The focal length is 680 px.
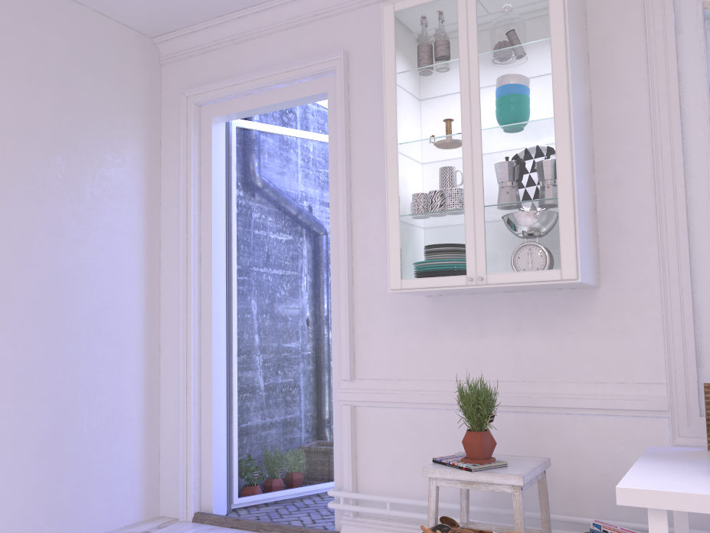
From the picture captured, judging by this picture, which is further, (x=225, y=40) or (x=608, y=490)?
(x=225, y=40)

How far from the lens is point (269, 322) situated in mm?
4361

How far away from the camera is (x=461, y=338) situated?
3.19 meters

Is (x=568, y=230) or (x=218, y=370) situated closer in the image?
(x=568, y=230)

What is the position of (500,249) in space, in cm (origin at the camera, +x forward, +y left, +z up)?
(272, -59, 7)

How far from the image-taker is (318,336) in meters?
4.56

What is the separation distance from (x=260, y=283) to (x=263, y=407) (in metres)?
0.78

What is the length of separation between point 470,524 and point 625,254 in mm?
1323

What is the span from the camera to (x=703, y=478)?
194 centimetres

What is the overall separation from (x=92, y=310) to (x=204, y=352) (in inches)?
26.7

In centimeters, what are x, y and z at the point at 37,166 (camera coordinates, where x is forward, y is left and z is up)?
(354, 163, 51)

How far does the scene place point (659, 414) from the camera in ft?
8.96

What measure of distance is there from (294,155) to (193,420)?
1.84 m

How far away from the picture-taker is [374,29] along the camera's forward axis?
3566 mm

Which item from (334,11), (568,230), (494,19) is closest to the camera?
(568,230)

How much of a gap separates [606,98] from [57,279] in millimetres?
2844

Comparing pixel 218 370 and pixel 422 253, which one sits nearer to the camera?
pixel 422 253

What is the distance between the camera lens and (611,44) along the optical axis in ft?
9.68

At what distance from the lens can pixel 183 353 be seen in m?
4.02

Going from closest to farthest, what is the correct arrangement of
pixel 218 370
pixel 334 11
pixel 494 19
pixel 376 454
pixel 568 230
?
pixel 568 230
pixel 494 19
pixel 376 454
pixel 334 11
pixel 218 370

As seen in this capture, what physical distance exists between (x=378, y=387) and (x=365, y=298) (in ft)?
1.49

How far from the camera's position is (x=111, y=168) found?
12.9 feet

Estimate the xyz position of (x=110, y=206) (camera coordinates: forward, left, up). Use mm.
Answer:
(3920, 1398, 344)
